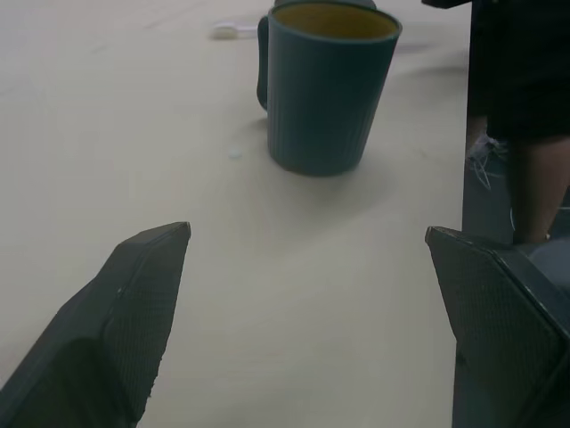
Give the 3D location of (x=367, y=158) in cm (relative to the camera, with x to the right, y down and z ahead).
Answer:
(5.9, -4.1, 25.1)

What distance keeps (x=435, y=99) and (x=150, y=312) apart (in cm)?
32.9

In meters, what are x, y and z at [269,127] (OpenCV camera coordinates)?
(-0.011, -0.062, 0.248)

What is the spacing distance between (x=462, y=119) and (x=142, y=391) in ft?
1.05

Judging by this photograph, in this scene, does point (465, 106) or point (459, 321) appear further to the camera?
point (465, 106)

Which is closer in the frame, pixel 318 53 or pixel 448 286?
pixel 448 286

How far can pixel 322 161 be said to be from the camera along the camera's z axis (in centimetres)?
23.4

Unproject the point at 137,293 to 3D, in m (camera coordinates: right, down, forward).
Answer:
(-0.028, 0.015, 0.066)

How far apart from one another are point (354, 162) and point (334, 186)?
0.093 feet

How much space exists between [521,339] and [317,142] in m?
0.18

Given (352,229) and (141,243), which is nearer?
(141,243)

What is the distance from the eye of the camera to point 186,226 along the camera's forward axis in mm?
99

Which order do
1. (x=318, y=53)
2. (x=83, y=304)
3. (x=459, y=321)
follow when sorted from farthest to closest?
(x=318, y=53)
(x=459, y=321)
(x=83, y=304)

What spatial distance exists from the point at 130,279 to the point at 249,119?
235 millimetres

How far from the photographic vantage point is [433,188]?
233 millimetres

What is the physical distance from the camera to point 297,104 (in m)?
0.21

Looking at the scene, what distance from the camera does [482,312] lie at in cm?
7.4

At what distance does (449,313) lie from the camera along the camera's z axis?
90mm

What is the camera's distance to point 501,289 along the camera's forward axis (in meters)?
0.07

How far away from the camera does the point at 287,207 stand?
0.21 meters

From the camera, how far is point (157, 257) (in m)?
0.08

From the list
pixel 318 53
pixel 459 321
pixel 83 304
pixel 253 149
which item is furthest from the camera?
pixel 253 149

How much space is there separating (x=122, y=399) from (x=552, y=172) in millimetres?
1110
